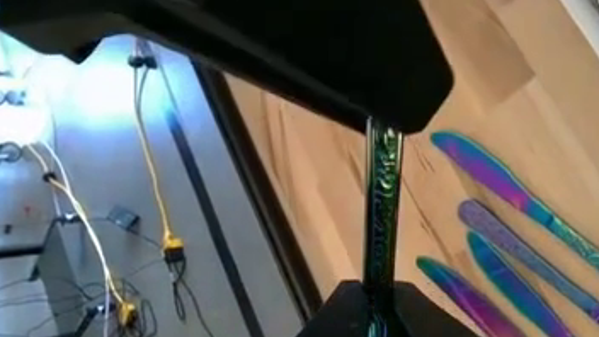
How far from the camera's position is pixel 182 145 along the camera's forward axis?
2116mm

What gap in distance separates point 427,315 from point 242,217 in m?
1.783

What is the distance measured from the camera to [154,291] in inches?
90.61

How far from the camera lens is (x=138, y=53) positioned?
2.341 m

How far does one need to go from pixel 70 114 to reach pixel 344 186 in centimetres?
274.7

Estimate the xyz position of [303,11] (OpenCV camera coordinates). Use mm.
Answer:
(1, -20, 72)

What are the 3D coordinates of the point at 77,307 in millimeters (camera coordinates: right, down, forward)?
(-1048, 658, 2596)

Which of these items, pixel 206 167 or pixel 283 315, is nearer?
pixel 283 315

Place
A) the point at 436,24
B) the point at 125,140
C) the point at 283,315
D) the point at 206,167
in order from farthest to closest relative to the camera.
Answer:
the point at 125,140 → the point at 206,167 → the point at 283,315 → the point at 436,24

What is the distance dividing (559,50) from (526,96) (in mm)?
35

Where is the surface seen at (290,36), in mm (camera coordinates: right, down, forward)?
(-1, -17, 72)

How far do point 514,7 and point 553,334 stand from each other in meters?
0.222

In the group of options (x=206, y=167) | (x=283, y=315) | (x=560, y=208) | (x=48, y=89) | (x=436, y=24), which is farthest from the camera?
(x=48, y=89)

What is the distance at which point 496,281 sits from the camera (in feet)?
1.261

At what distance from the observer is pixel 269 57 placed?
7.5cm

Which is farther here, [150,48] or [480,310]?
[150,48]

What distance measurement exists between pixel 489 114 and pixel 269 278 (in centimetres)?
142.9

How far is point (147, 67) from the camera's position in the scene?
230.8 cm

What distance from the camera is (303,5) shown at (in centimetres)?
7.2

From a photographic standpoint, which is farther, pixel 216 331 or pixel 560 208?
pixel 216 331

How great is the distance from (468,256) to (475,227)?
2.3cm

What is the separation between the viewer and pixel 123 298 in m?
2.503

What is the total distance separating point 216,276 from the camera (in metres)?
1.961
